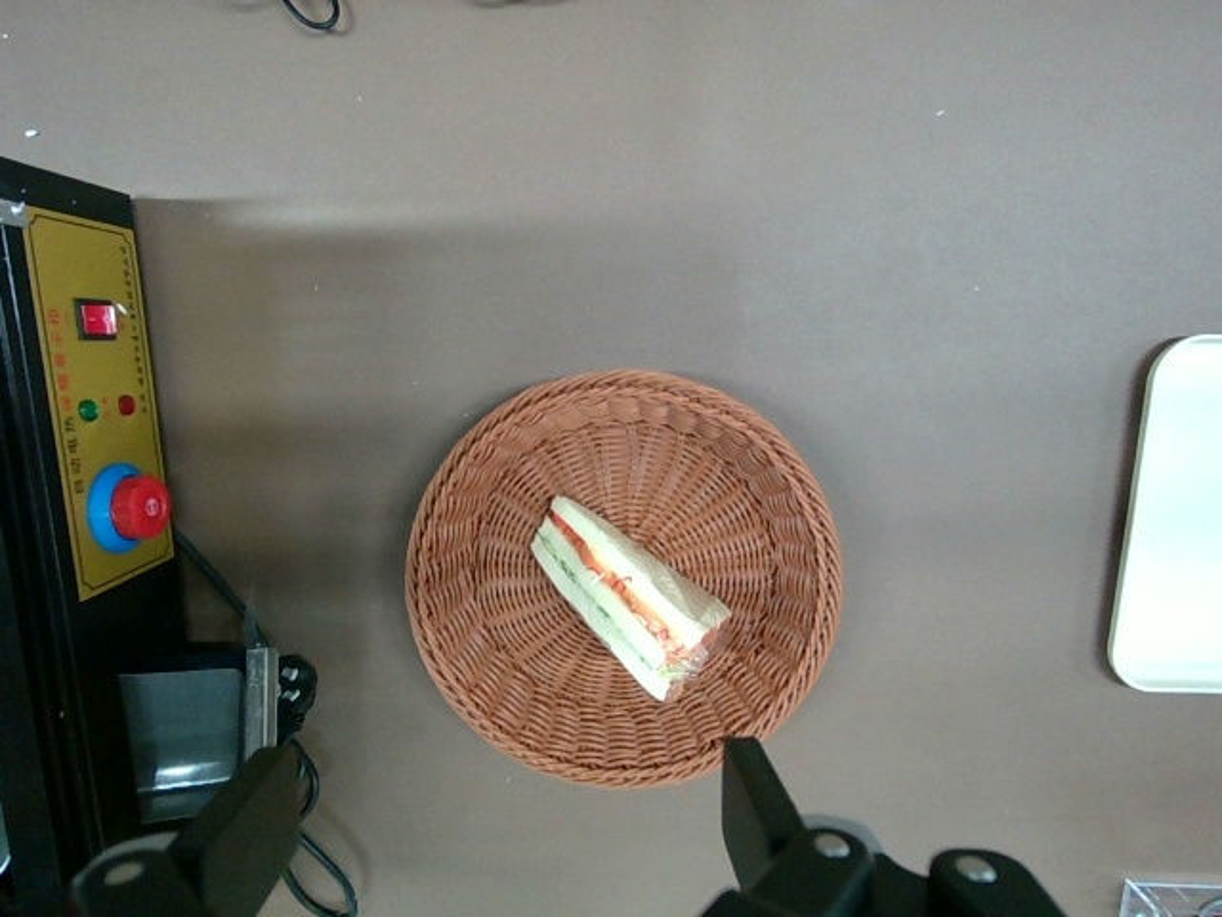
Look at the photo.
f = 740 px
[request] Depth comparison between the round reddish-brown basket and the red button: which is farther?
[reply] The round reddish-brown basket.
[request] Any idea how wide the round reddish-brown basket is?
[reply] 29.1 cm.
